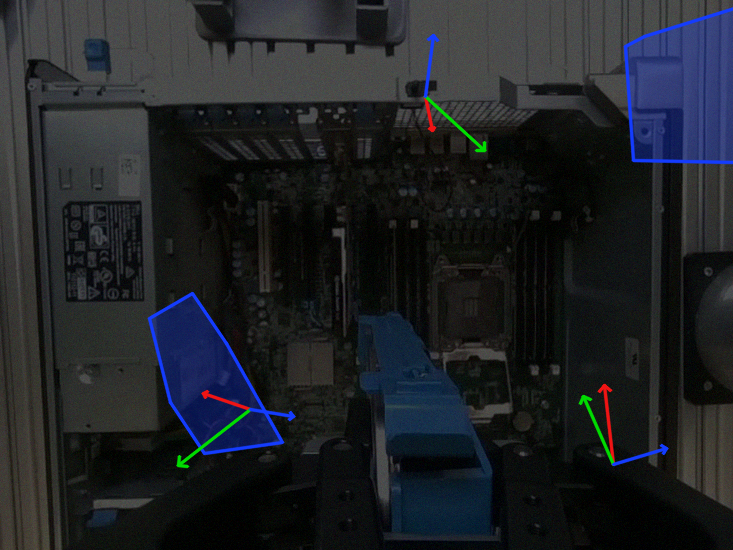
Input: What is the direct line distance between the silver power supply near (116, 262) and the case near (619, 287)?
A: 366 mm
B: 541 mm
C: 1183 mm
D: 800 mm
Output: A
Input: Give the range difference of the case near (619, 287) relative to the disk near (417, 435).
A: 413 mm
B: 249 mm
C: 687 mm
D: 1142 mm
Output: B
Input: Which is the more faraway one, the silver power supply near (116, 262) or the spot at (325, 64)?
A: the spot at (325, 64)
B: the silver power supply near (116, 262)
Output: A
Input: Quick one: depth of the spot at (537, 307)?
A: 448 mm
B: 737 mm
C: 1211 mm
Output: A
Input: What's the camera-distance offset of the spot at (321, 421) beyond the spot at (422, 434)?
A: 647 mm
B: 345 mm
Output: B
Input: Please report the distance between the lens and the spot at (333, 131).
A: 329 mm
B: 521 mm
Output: A
